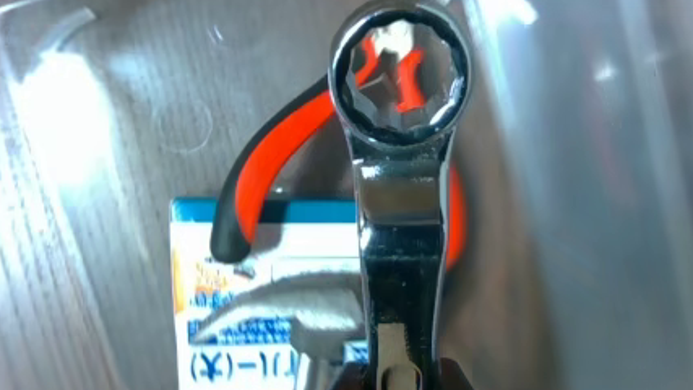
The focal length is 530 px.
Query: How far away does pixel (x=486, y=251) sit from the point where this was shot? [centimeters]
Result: Maybe 19.4 cm.
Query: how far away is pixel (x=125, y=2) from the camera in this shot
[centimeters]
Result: Pixel (x=125, y=2) sits about 18.6 cm away.
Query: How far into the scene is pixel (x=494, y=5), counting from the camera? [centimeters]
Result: 18.7 cm, roughly.
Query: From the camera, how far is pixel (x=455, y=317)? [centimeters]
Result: Close to 19.6 cm.
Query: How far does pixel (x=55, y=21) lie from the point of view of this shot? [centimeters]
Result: Estimated at 18.7 cm.
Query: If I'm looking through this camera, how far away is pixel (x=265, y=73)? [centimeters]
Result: Estimated at 18.8 cm.
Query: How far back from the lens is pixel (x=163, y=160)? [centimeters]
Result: Approximately 19.1 cm.
